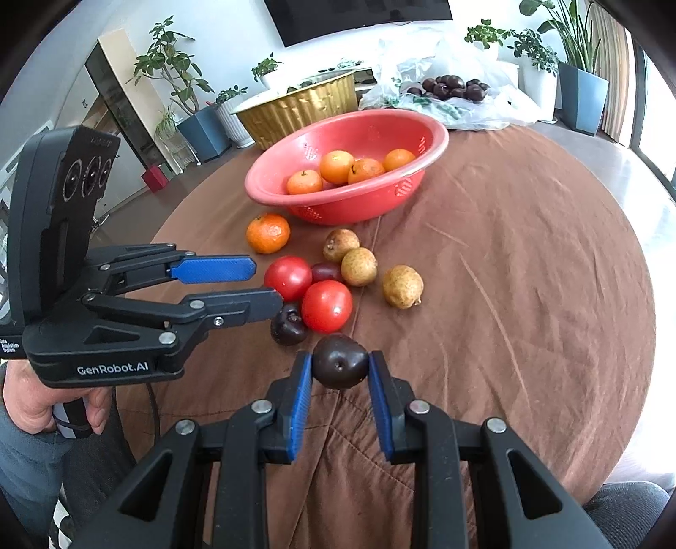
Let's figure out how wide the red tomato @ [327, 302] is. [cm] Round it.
~3 cm.
